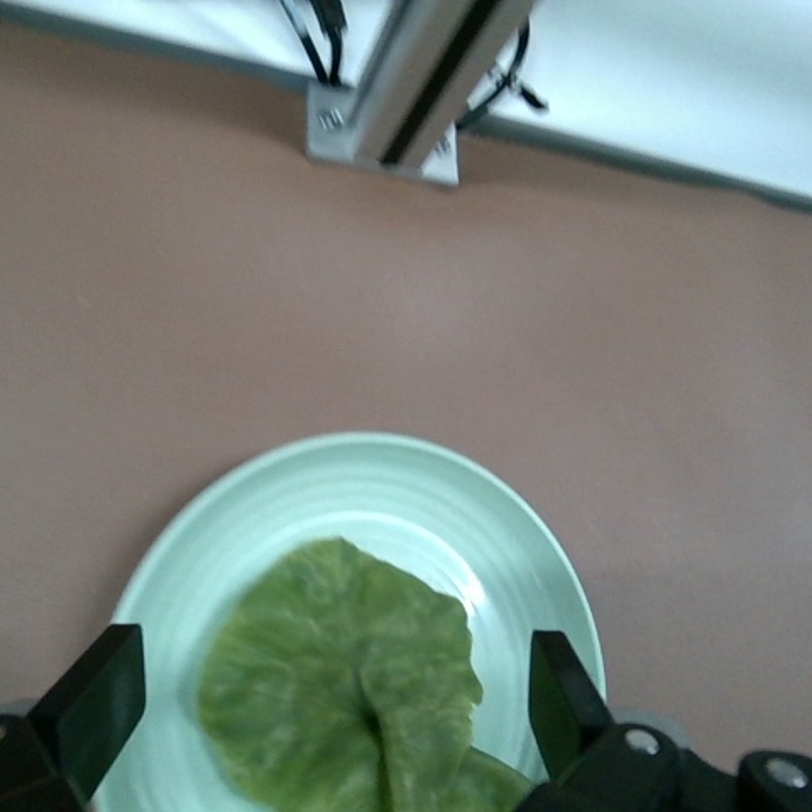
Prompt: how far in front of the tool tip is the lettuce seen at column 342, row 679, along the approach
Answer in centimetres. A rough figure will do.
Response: Roughly 8 centimetres ahead of the tips.

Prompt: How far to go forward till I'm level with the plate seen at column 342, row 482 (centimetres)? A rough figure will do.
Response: 11 centimetres ahead.

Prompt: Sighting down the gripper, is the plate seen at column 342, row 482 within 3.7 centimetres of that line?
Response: Yes.

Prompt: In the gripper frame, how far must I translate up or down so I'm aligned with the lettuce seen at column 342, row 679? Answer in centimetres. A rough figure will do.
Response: Move 5 centimetres down.

